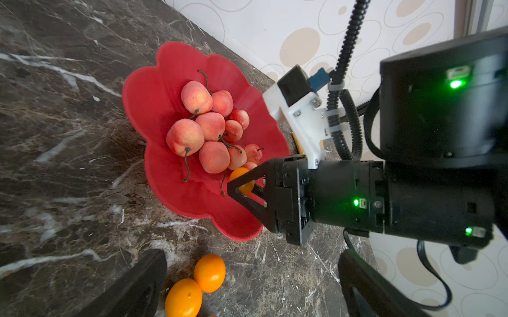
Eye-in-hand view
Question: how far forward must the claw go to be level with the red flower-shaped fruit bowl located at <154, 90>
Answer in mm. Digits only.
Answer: 145

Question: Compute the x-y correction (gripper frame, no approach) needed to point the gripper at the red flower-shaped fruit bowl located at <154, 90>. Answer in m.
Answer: 0.107 left, 0.062 up

